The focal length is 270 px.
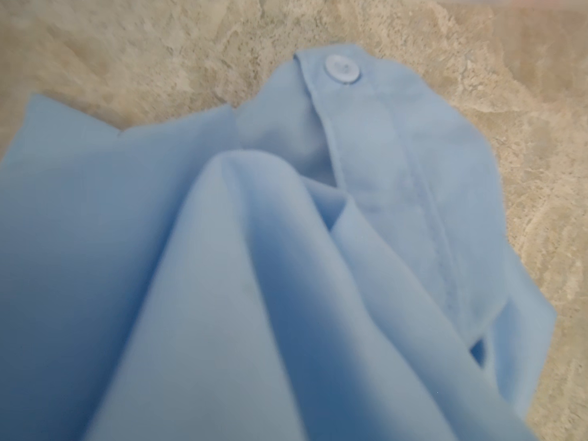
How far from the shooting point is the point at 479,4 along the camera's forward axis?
14.6 cm

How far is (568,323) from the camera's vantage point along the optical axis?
0.132 meters

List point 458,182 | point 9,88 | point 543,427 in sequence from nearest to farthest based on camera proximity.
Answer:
1. point 458,182
2. point 543,427
3. point 9,88

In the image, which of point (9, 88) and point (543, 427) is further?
point (9, 88)

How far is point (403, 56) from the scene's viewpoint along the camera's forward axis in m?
0.145

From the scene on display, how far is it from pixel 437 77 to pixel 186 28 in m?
0.138

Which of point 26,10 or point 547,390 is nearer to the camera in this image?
point 547,390

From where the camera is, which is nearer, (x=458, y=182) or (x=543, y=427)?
(x=458, y=182)

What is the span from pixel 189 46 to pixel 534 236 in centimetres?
21.2

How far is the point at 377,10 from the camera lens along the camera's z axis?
5.82 inches

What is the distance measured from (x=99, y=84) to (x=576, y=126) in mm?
262

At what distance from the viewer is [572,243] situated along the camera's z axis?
0.440ft

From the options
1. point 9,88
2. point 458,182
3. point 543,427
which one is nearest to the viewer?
point 458,182

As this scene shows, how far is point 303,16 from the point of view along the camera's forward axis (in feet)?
0.490

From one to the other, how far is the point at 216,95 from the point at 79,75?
69 mm

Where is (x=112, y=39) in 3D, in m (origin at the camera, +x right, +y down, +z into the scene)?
(-0.093, -0.087, 0.154)

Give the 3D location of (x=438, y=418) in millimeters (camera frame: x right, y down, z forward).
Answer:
(33, 42, 57)

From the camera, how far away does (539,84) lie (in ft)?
0.462

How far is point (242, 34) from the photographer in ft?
0.494

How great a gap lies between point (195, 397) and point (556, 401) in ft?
0.624

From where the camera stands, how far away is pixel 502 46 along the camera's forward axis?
14.3cm

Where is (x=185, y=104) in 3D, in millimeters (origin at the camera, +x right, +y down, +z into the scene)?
(-56, -56, 150)

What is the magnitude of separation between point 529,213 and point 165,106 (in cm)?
20.5
